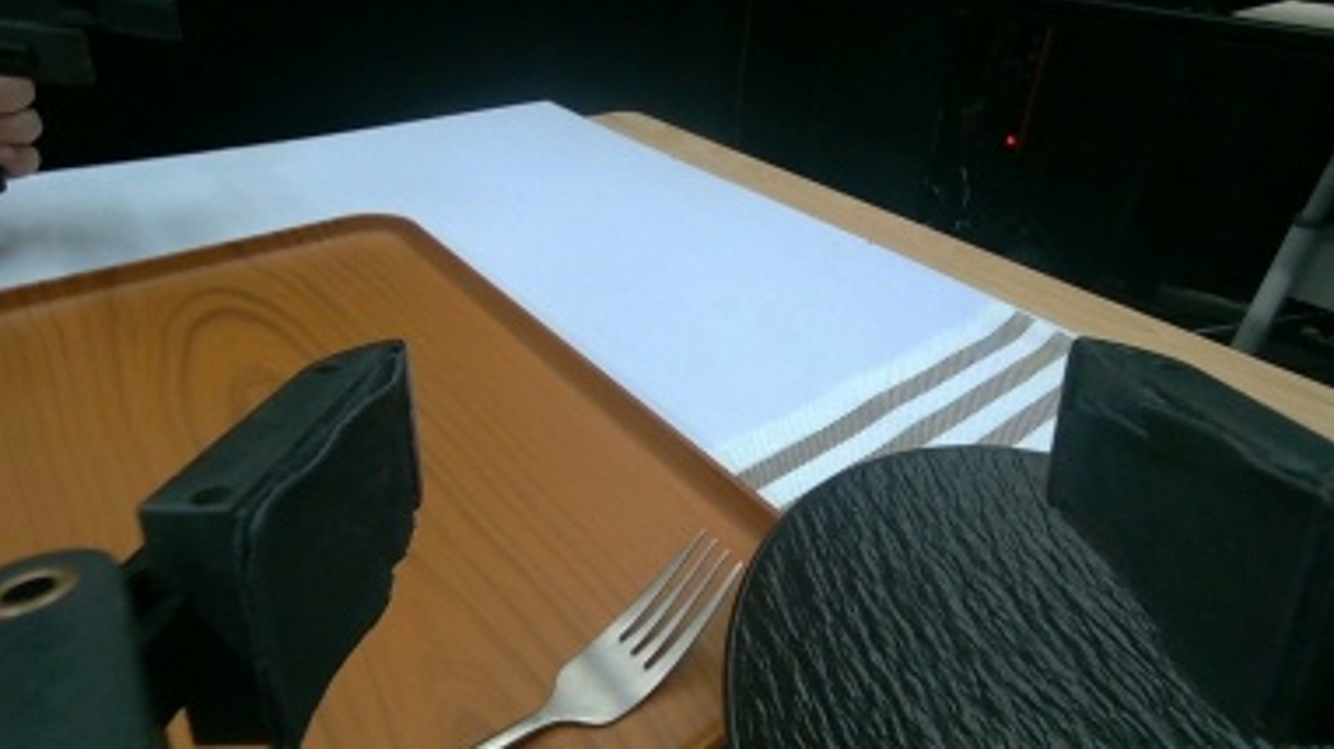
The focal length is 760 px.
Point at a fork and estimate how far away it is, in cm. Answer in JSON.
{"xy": [624, 659], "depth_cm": 22.0}
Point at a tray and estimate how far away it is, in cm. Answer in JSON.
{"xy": [96, 372], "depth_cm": 32.9}
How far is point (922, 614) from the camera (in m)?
0.223
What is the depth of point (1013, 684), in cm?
20.9
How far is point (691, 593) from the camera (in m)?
0.242
